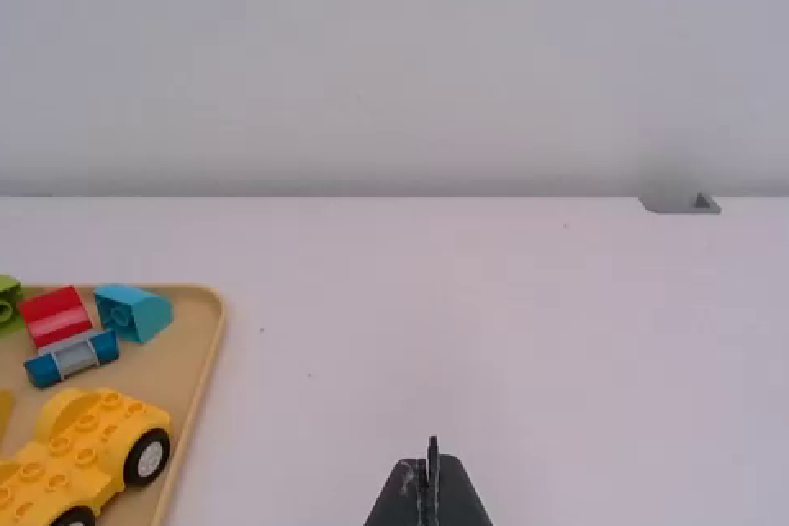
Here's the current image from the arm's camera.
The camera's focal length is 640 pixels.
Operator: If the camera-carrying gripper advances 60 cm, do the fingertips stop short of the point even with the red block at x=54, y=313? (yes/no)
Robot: no
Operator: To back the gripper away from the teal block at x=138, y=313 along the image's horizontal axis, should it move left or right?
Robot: right
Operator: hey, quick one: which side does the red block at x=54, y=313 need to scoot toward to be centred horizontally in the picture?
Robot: right
